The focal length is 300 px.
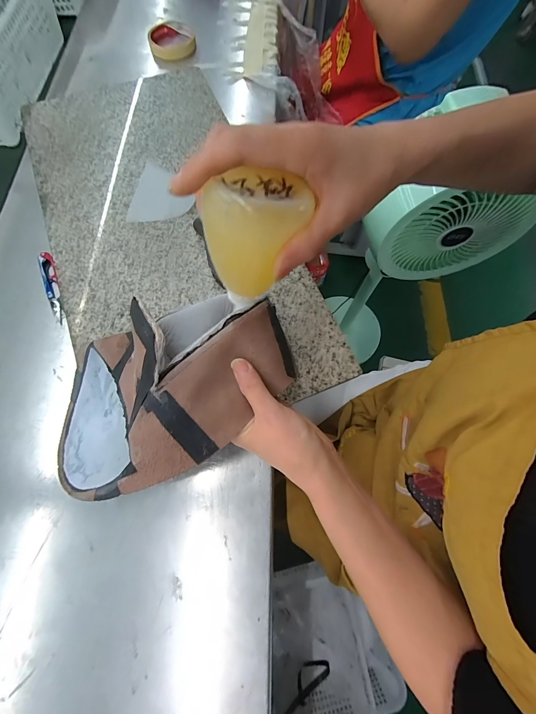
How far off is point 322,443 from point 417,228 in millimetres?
375

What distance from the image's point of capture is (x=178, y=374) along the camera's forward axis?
232 mm

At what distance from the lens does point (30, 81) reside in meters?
0.537

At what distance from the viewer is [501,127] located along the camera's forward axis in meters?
0.224

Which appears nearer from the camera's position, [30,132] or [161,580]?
[161,580]

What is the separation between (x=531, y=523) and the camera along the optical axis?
0.497 feet

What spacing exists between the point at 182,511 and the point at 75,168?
1.614 feet

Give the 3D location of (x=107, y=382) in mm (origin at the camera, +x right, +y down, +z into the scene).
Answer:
(-165, 26, 304)

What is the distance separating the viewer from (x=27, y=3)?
1.693 ft

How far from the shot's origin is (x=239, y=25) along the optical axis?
59.7 centimetres

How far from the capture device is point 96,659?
0.884 ft

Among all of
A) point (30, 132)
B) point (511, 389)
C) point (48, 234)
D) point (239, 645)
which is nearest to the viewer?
point (511, 389)

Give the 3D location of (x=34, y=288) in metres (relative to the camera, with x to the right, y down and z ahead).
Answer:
(-0.305, -0.089, 0.387)

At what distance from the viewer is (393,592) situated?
0.727 ft

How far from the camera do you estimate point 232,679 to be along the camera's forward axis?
0.268m

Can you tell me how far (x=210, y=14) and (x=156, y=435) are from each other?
0.871 m

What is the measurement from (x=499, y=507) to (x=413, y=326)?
126.6 cm

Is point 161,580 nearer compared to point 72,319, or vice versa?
point 161,580

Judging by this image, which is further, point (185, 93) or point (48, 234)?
point (185, 93)

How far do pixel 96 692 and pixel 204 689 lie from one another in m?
0.095

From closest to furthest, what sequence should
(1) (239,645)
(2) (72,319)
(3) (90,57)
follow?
(1) (239,645), (2) (72,319), (3) (90,57)

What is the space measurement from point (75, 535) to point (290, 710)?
0.919 m

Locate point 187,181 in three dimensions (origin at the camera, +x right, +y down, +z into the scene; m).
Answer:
(-0.042, -0.092, 0.155)
